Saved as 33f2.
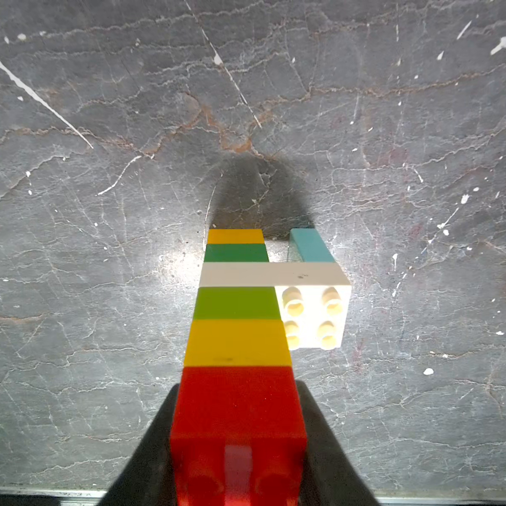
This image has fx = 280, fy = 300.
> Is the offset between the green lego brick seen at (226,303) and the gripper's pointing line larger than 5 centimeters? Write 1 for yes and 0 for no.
0
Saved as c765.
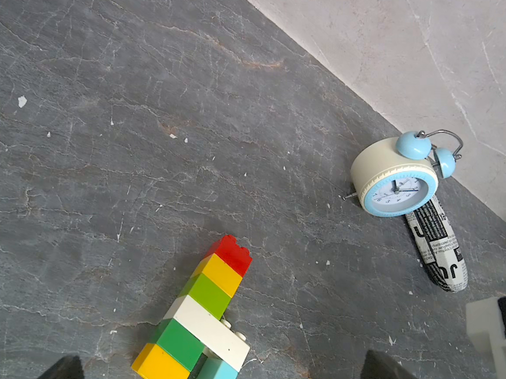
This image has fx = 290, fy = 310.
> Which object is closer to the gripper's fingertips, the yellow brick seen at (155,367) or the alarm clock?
yellow brick
